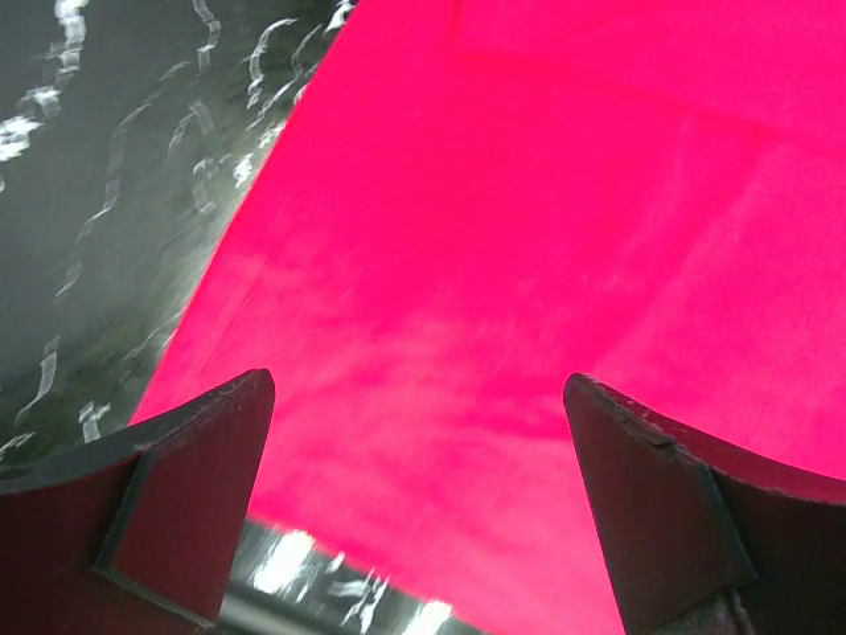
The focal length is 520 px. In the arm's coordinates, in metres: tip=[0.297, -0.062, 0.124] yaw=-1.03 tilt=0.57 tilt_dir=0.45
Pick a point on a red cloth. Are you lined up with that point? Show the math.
Red cloth: pixel (509, 197)
Where the gripper would land: (408, 293)
Offset right in the picture ~ 0.049 m
Offset up in the picture ~ 0.048 m
Picture right, in the arm's axes = (cos(yaw), sin(yaw)) = (cos(-1.03), sin(-1.03)) = (0.515, -0.857)
Picture up, in the arm's axes = (-sin(yaw), cos(yaw)) = (0.857, 0.515)
Move = offset right * picture right + offset up * picture up = 0.049 * (0.515, -0.857) + 0.048 * (0.857, 0.515) = (0.066, -0.017) m
Goal = tip + move = (0.297, -0.062) + (0.066, -0.017) = (0.363, -0.079) m
Distance to move = sqrt(0.066**2 + (-0.017)**2) = 0.068 m
Lined up (within 0.02 m)? 0.068 >= 0.02, so no
